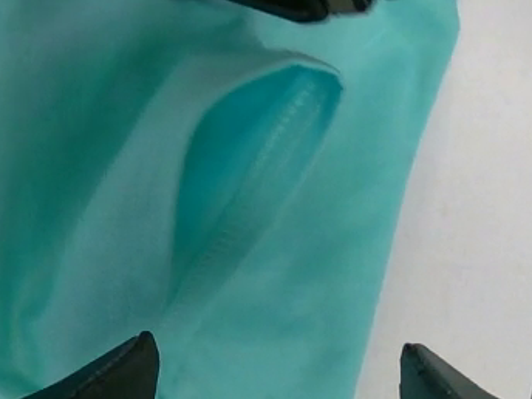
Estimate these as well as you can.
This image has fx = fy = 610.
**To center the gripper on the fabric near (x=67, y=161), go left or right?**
left

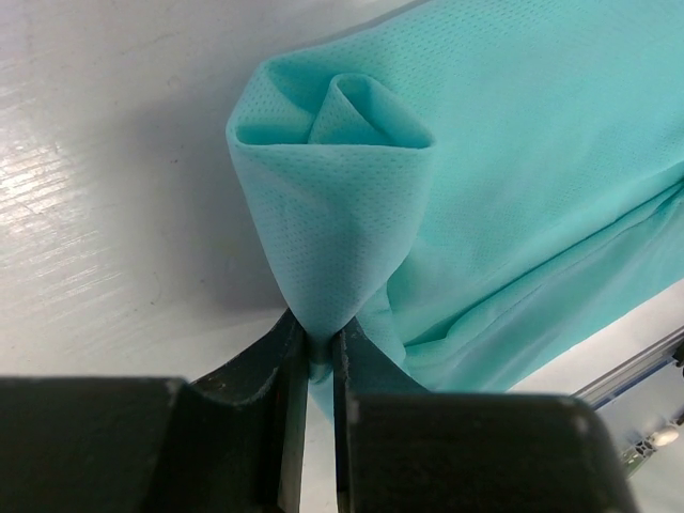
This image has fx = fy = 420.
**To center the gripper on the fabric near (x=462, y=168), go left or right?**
right

